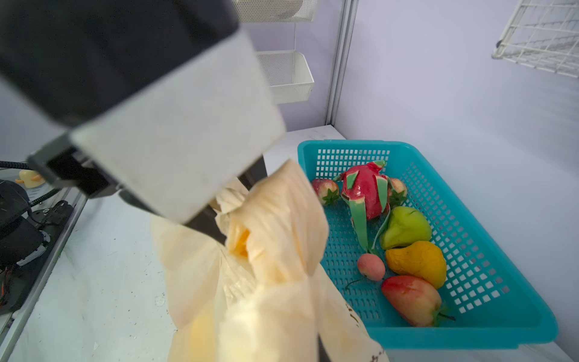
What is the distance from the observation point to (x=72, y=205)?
437 mm

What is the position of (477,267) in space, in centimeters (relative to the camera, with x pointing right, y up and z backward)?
(27.2, -12.3, -28.7)

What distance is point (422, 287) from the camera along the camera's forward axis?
28.7 cm

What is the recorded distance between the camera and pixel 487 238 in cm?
28.5

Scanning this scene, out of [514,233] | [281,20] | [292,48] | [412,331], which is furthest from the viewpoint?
[292,48]

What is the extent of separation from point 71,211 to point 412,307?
25.42 inches

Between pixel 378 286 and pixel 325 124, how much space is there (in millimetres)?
580

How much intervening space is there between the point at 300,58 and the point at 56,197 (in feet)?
2.153

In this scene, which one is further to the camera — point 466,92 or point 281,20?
point 281,20

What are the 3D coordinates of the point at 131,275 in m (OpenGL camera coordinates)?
(-0.259, -0.159, -0.341)

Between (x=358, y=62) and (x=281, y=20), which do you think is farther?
(x=358, y=62)

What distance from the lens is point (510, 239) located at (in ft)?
1.090

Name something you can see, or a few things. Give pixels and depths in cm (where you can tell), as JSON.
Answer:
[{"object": "teal basket", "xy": [470, 338], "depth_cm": 20.2}, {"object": "dragon fruit", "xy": [363, 187], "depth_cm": 38.6}, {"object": "handle strip", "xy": [275, 219]}, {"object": "orange pear", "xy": [416, 263], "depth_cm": 31.2}, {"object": "green pear", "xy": [403, 227], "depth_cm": 35.5}]

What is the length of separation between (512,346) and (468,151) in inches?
11.14

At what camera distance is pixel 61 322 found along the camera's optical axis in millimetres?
292

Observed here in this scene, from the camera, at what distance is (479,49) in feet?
1.080

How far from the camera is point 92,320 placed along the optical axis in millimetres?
294

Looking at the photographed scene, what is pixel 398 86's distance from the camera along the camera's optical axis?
484 millimetres
